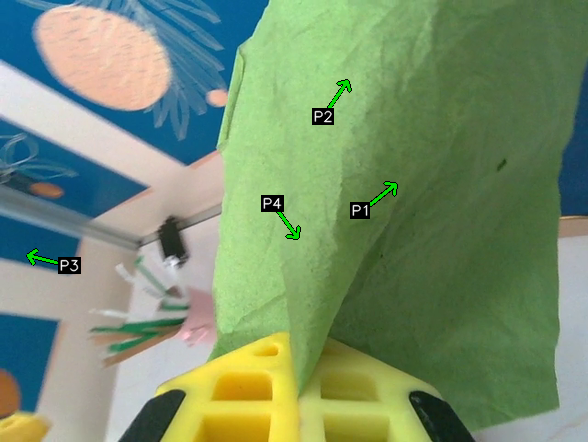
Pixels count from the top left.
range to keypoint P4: 8 cm
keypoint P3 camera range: 81 cm
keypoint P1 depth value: 8 cm
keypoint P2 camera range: 8 cm
